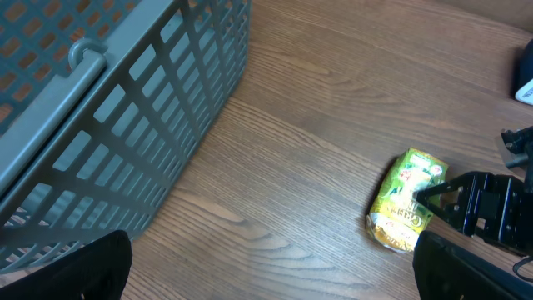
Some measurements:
### Does the end effector need a leftward or rightward shift to align with the green packet at pixel x=398, y=217?
A: right
B: left
A

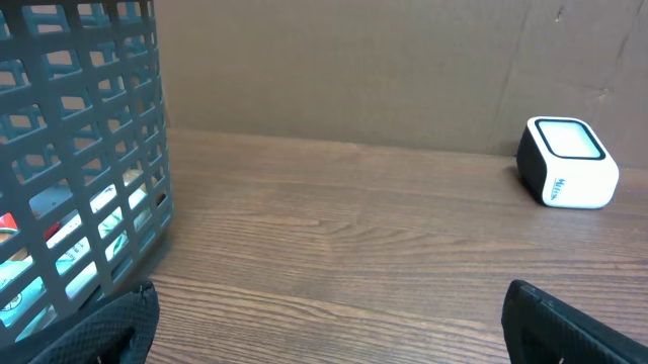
### Does the end effector need a leftward or rightward shift to align with the basket at pixel x=62, y=166?
A: left
B: right
A

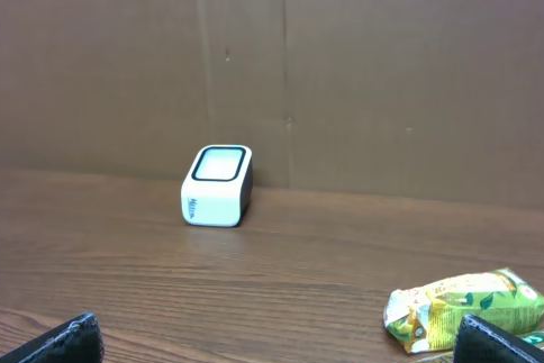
### Does the end effector need a leftward or rightward shift to align with the white barcode scanner at pixel x=216, y=191?
A: right
B: left
B

